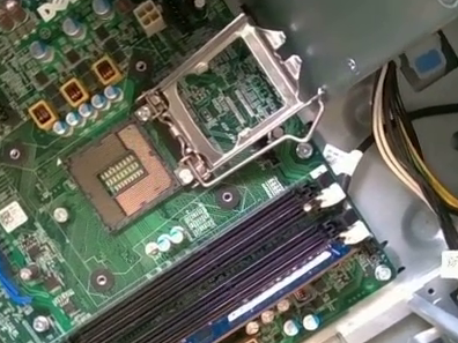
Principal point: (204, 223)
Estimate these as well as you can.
(1) Along the camera axes (x forward, y right, z up), how far is the processor socket from the camera in each direction? Give signed values in cm.
Solution: (22.3, -3.9, 2.2)
(2) where is the pale label relative to the camera? answer as x, y, z in cm, using x forward, y right, z up.
Solution: (20.9, 3.5, -2.6)
